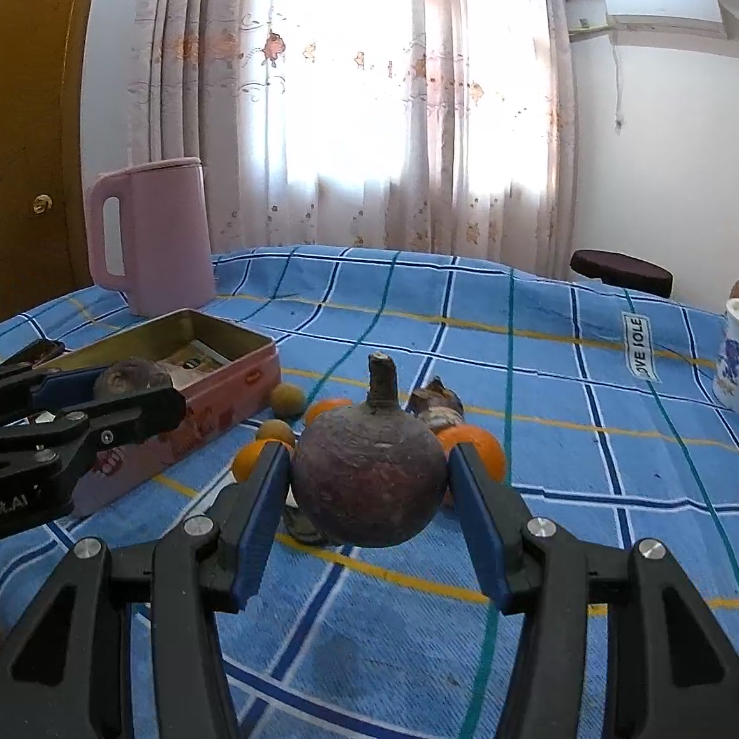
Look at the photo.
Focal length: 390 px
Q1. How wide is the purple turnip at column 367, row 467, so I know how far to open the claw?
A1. ~4.6 cm.

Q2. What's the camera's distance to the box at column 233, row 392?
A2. ~26.7 cm.

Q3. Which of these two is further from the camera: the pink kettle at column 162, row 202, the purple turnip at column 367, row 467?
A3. The pink kettle.

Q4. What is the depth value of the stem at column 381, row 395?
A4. ~11.9 cm.

